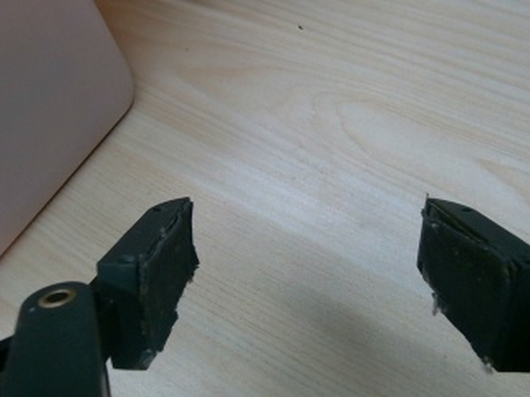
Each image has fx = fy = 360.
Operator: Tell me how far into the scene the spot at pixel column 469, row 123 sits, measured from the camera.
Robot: 16.8 cm
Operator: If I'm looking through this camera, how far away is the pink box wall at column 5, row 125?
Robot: 13.0 cm
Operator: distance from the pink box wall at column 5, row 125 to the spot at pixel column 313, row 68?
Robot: 13.8 cm
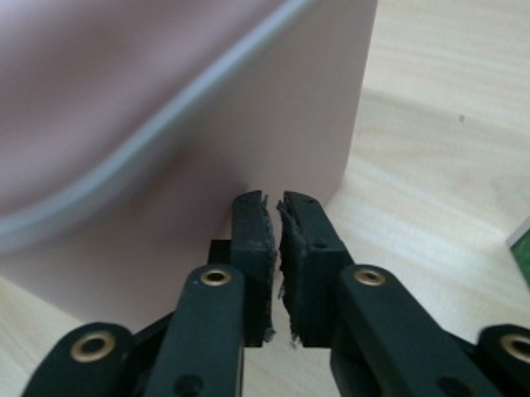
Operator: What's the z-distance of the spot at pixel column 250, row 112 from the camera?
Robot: 8.5 cm
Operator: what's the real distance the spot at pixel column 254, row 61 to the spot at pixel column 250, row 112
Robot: 1.2 cm
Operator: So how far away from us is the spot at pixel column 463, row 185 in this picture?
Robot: 20.3 cm
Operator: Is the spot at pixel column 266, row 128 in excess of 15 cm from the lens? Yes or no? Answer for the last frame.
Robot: No
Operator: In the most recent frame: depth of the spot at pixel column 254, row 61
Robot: 7.8 cm
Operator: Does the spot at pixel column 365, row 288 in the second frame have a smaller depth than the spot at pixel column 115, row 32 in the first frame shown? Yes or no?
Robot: Yes
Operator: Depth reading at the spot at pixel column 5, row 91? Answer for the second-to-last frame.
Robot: 12.4 cm
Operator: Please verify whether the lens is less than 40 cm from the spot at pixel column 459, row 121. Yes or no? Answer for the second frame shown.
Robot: Yes
